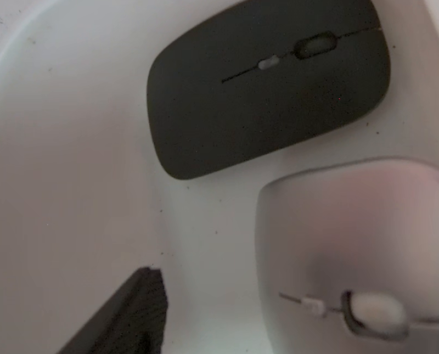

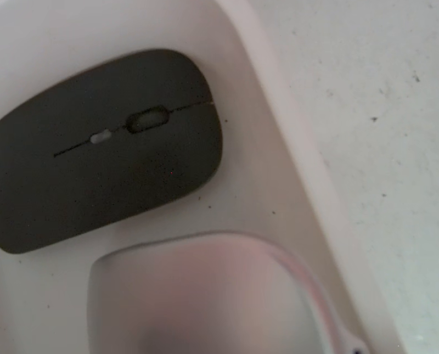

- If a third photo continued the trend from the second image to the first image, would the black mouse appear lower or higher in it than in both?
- higher
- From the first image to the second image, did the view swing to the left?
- no
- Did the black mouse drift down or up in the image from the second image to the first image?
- up
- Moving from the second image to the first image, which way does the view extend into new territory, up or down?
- down
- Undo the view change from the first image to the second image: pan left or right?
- left
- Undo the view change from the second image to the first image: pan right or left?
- right
